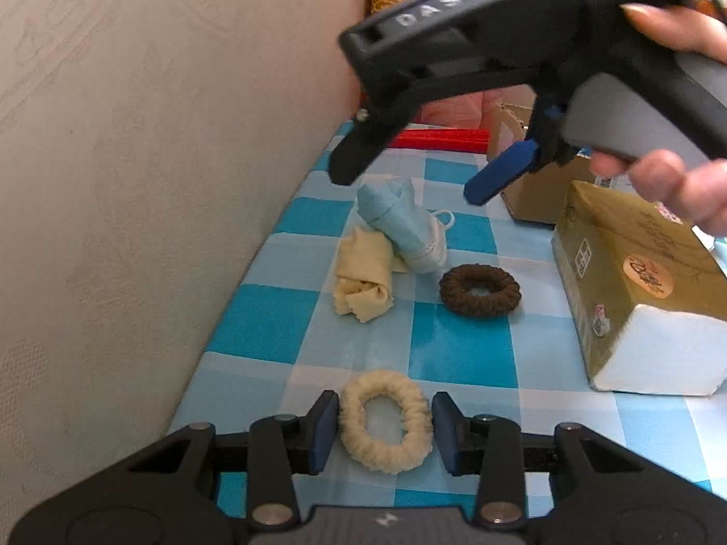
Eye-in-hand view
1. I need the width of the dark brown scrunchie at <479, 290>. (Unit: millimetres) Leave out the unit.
48
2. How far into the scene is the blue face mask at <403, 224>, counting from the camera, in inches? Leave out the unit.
7.7
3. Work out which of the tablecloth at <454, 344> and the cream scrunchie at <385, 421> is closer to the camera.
cream scrunchie
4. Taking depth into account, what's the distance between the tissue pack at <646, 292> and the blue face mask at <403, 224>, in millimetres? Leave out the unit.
124
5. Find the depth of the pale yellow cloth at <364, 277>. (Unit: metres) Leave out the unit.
0.202
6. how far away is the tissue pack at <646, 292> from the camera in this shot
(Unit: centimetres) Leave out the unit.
14.7
